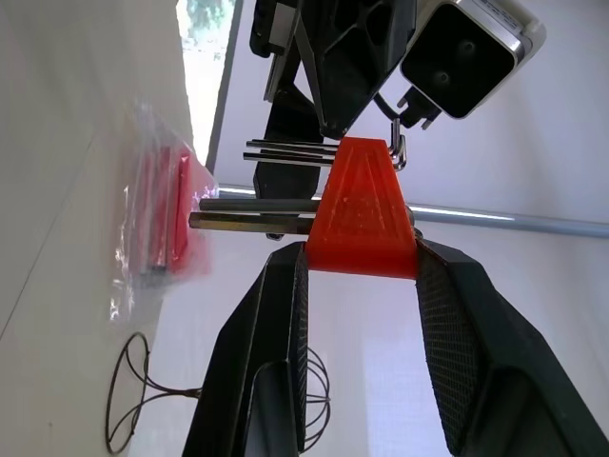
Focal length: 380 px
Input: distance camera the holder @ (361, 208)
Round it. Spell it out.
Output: Eleven centimetres.
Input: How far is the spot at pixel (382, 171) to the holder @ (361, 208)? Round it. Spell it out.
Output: Two centimetres.
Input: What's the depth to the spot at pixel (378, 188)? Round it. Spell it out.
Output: Eleven centimetres.
